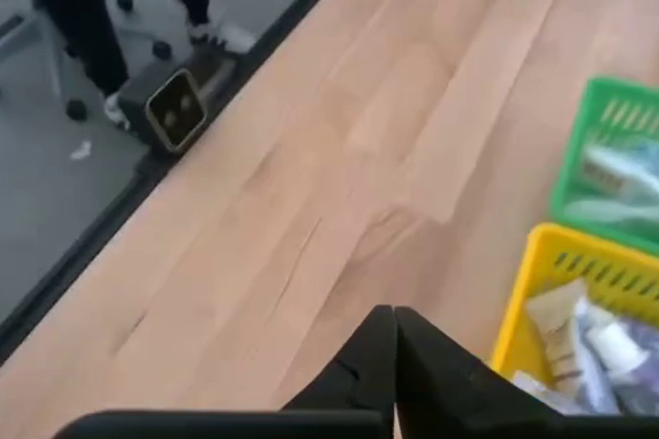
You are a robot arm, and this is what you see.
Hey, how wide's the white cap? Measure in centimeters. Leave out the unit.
1.6
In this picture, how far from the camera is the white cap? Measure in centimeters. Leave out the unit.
20.4
